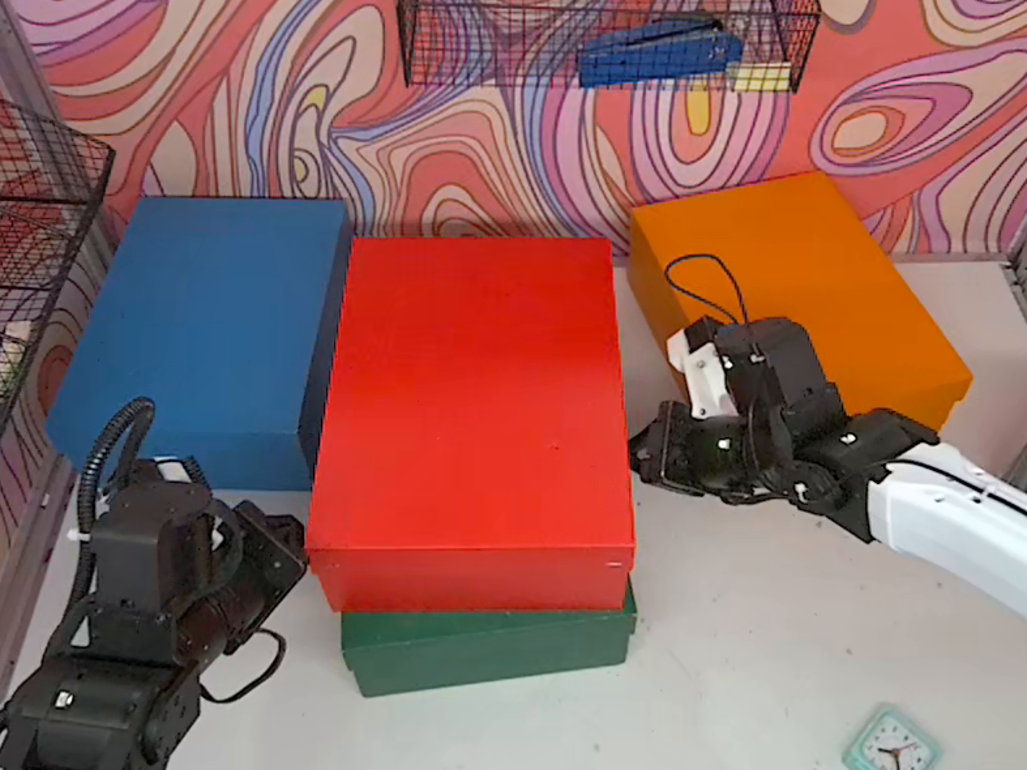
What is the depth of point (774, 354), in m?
0.657
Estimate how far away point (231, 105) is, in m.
1.091
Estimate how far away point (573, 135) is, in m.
1.132
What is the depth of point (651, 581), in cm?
98.8
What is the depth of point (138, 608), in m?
0.539
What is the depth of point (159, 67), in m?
1.055
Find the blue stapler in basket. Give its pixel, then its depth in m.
(704, 42), 0.872 m
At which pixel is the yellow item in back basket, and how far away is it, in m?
(749, 76), 0.856 m
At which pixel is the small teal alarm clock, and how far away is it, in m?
(886, 753), 0.825 m
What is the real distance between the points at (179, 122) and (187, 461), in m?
0.598
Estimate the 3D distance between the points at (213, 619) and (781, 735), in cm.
53.3
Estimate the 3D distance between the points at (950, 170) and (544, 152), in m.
0.501
